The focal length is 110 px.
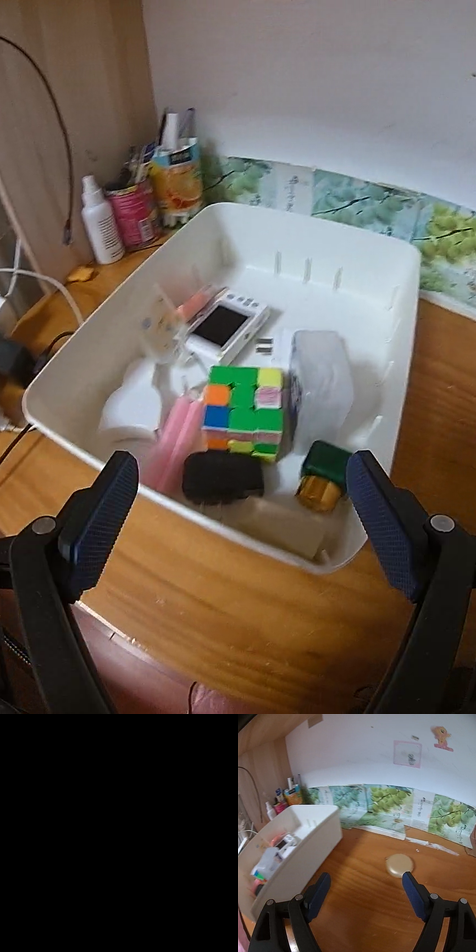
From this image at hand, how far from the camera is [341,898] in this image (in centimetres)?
17.7

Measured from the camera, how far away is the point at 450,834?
0.251m

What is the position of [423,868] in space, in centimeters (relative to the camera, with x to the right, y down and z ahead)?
(13.5, 7.0, 19.5)

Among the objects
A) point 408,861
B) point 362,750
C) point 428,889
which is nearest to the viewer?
point 428,889

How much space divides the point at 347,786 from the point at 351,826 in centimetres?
14.6

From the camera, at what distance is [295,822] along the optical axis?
0.389 meters

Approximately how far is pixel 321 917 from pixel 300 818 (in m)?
0.332

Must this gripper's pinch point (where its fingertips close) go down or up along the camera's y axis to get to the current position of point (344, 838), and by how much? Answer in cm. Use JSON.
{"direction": "up", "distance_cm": 3.3}

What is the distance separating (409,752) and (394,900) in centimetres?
33.4

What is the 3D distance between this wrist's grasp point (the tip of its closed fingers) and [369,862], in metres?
0.109

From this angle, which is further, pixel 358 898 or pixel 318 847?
pixel 318 847

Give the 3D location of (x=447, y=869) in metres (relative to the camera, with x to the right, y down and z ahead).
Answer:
(0.195, 0.074, 0.177)

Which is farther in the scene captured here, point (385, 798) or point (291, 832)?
point (291, 832)

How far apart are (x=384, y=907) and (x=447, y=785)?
0.314 metres

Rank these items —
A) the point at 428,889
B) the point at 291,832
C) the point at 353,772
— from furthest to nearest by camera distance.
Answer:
the point at 291,832, the point at 353,772, the point at 428,889

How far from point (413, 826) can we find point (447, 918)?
10.21 inches

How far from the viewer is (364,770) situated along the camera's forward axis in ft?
1.006

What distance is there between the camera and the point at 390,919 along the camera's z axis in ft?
0.439

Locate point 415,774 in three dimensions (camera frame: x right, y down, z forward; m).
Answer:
(0.148, -0.159, 0.238)

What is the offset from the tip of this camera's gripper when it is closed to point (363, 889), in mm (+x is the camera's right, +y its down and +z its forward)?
(-1, 53, 61)

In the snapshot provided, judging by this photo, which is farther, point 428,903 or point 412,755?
point 412,755

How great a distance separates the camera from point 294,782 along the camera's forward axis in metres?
0.479

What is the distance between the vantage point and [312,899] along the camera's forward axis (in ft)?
0.223

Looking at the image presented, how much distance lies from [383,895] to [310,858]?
15.3 cm

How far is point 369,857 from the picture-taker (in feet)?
0.788

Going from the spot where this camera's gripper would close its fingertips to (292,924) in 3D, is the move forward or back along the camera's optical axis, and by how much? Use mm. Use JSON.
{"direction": "back", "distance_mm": 84}

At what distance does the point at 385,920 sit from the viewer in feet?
0.442
